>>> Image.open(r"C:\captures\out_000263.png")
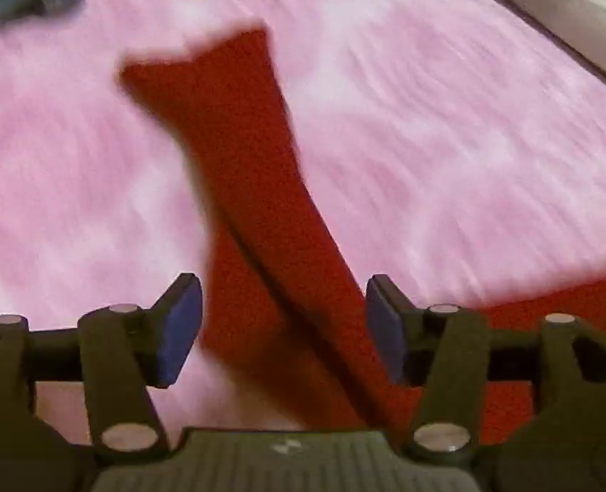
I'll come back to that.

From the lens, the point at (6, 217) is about 8.5 inches away.
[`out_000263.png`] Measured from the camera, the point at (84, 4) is 10.8 inches away.
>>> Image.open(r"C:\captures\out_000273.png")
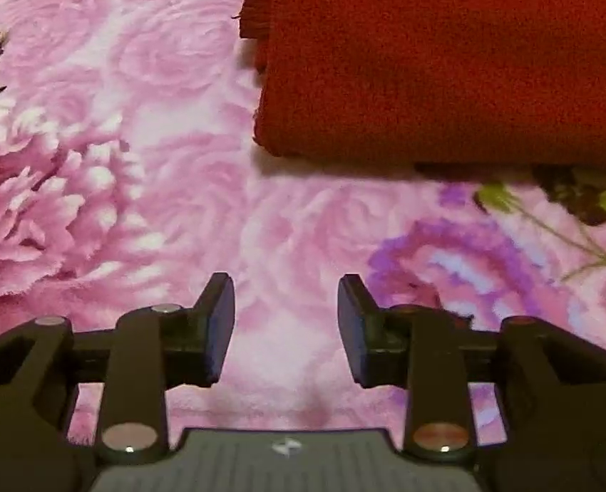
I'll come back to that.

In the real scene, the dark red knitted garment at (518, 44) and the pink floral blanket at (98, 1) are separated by 13.4 inches, point to point.
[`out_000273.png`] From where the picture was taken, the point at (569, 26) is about 11.4 inches away.
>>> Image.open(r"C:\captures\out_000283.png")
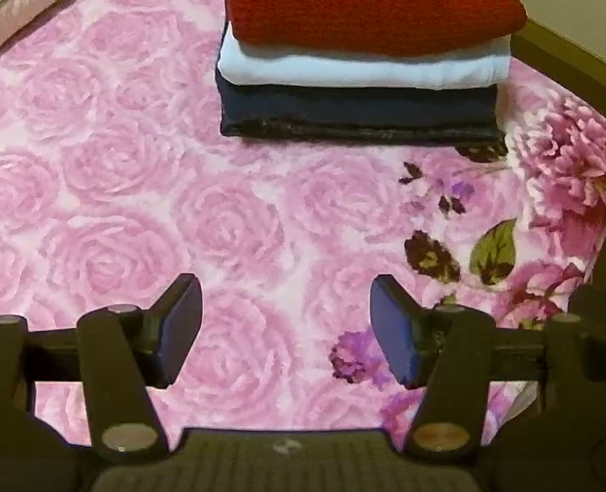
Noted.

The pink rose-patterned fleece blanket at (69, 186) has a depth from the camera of 21.0 inches.
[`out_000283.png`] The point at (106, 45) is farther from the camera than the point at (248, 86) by 5.9 inches.
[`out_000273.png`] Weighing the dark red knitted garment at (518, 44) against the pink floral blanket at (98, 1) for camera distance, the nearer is the dark red knitted garment.
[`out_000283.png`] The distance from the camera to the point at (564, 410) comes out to 2.6 inches.
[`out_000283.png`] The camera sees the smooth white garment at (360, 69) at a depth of 18.3 inches.
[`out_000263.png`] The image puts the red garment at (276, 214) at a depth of 9.7 inches.
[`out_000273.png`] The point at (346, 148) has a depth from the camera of 11.1 inches.
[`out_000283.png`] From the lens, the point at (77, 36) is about 25.6 inches away.
